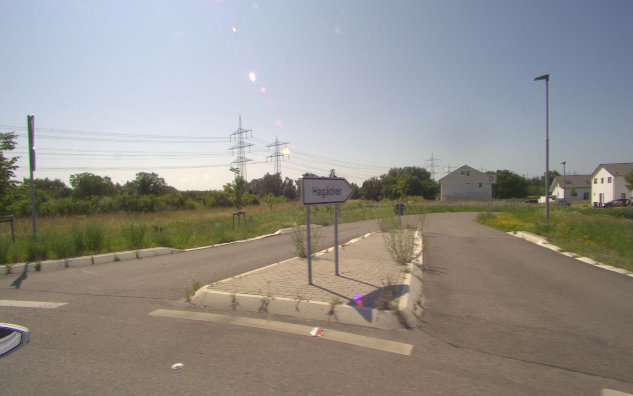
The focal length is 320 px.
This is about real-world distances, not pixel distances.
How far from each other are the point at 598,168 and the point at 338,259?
81.4m

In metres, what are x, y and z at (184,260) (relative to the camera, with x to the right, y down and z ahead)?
(-3.35, 1.37, 8.19)

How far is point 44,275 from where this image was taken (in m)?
6.63

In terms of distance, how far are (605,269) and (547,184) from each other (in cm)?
849

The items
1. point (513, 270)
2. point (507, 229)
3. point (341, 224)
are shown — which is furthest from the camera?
point (341, 224)

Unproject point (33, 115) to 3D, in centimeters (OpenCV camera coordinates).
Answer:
(-748, -223, 854)

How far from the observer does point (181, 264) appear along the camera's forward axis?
25.2 feet

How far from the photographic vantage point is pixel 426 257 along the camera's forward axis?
8429 millimetres

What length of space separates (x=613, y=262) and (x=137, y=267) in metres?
10.8

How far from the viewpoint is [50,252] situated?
8324 millimetres

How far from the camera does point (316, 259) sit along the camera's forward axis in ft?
24.0

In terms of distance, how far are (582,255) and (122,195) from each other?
5341cm

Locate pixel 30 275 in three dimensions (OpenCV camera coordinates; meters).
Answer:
(-5.86, 1.41, 6.62)

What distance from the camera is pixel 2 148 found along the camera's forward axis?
33.2 ft

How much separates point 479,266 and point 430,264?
1.07 meters

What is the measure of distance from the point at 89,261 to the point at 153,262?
1.64 metres

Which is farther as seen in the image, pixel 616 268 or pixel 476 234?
pixel 476 234

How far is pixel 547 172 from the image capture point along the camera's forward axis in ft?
46.7

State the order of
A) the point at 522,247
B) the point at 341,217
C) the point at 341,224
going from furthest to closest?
the point at 341,217 → the point at 341,224 → the point at 522,247

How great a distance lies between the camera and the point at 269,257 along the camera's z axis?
8552 millimetres

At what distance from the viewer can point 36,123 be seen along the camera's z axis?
836 cm

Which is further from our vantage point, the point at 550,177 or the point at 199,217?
the point at 199,217
